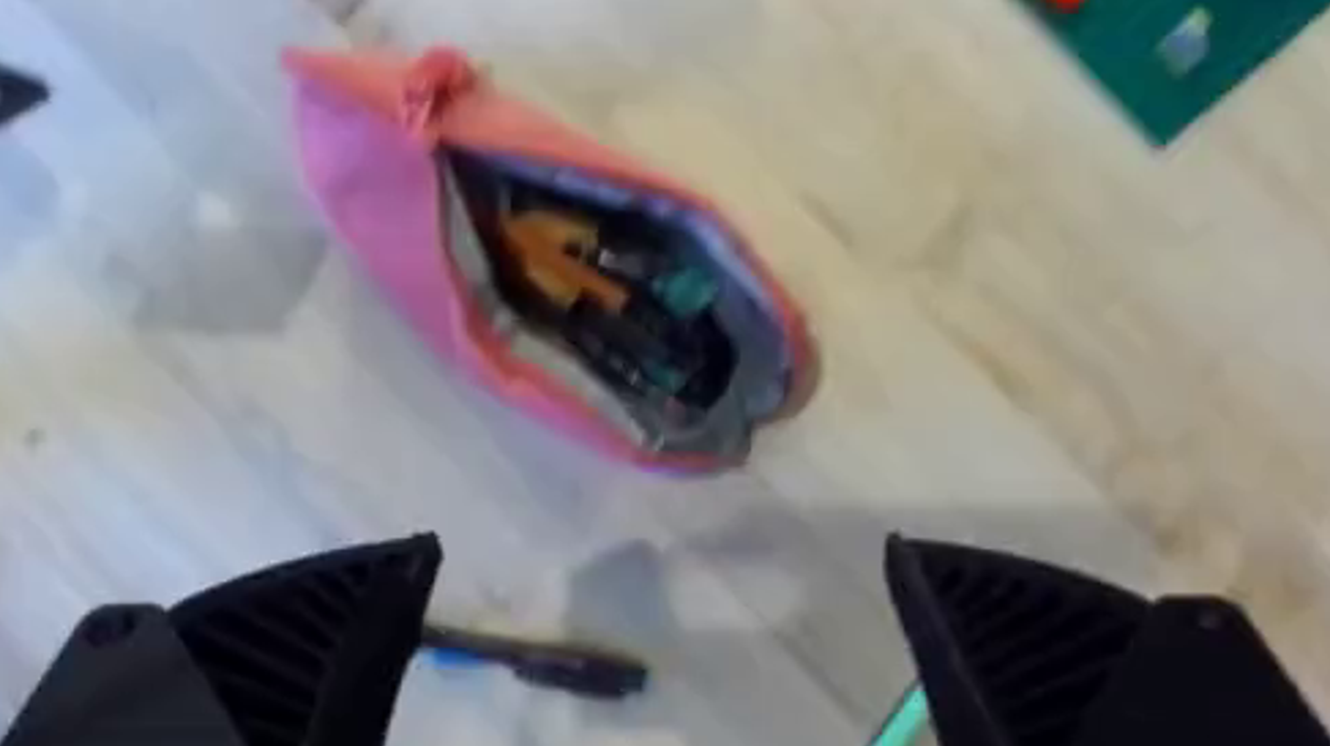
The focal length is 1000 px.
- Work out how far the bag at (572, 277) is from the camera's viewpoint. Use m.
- Approximately 0.376m.
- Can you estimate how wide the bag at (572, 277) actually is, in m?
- 0.089m, roughly.
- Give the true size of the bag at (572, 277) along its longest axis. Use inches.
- 8.6in or so.
